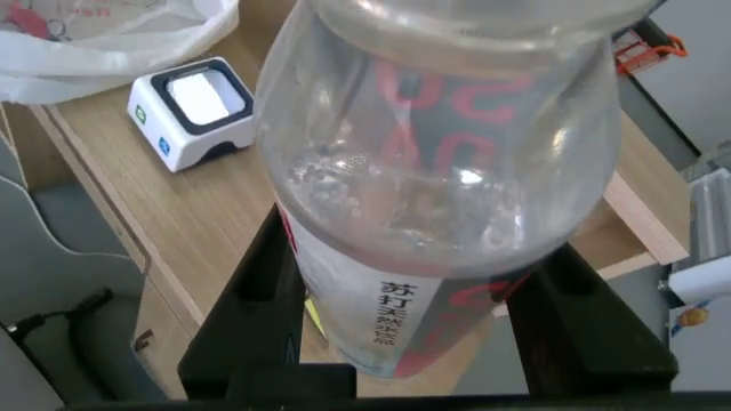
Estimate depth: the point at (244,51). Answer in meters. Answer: Maybe 0.585 meters.
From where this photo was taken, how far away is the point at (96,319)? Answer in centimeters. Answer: I'd estimate 89.2 centimeters.
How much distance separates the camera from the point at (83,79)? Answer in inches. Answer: Around 15.6 inches.
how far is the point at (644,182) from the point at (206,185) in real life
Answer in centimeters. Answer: They're about 47.8 centimeters apart.
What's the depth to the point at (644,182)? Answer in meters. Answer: Roughly 0.381 meters from the viewpoint.
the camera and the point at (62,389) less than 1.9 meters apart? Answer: yes
